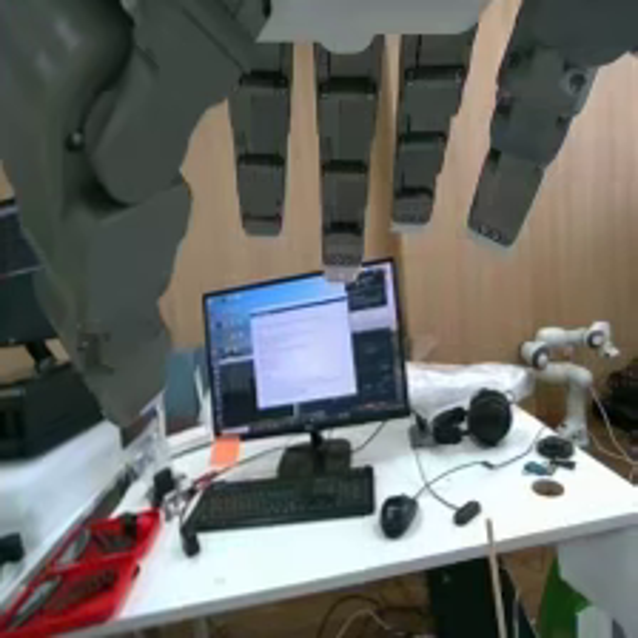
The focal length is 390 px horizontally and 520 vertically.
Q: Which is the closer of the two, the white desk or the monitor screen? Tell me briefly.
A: The white desk, I think.
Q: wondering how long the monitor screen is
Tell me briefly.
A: 0.526 m or so.
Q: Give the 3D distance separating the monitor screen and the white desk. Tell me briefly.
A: roughly 0.439 m
